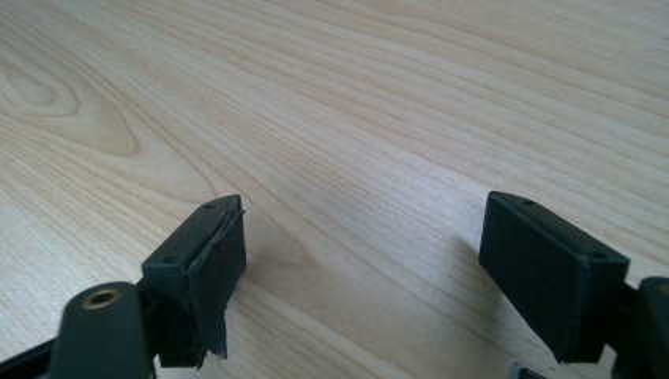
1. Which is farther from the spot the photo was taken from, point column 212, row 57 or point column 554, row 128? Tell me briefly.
That would be point column 212, row 57.
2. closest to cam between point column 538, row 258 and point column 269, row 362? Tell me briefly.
The closer one is point column 538, row 258.
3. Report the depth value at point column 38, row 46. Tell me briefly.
Estimated at 6.4 in.
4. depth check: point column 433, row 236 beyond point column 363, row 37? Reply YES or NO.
NO
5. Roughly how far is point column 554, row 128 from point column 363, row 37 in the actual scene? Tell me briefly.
That's roughly 3.6 in.
